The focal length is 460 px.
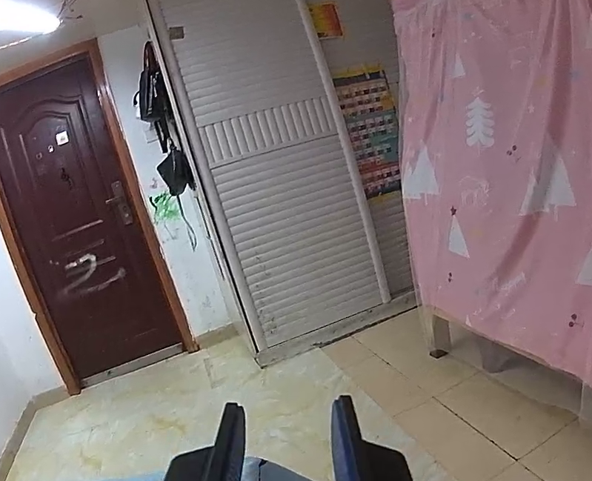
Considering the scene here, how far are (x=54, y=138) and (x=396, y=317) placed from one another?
2.24 meters

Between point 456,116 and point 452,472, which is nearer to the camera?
point 452,472

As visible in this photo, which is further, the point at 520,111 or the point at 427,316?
the point at 427,316

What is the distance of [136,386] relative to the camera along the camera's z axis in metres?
2.43

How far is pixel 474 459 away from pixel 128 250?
7.177 feet

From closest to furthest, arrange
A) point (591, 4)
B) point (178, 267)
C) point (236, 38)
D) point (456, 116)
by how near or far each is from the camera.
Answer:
point (591, 4), point (456, 116), point (236, 38), point (178, 267)

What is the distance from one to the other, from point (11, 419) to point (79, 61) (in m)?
2.14

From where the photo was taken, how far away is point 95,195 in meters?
2.53

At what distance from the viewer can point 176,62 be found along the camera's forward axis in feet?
6.52

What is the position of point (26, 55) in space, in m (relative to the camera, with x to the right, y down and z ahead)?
(-1.510, -1.114, 2.124)

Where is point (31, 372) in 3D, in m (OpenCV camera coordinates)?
(-1.679, 0.787, 2.446)

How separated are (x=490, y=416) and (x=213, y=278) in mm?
1835

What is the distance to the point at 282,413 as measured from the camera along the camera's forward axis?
5.892ft

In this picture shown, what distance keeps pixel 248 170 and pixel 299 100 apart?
0.43m

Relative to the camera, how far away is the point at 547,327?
1184 mm

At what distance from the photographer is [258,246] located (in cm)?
219.4

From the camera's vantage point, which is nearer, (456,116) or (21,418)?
(456,116)

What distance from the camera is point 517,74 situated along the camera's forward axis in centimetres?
118.8

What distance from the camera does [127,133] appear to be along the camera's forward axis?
249.2cm

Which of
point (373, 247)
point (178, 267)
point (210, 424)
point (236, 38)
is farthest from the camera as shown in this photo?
point (178, 267)

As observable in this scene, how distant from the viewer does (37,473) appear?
1.70 metres

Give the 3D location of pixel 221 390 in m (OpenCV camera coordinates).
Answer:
(-0.365, 0.733, 2.133)

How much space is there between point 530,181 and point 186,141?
4.846ft
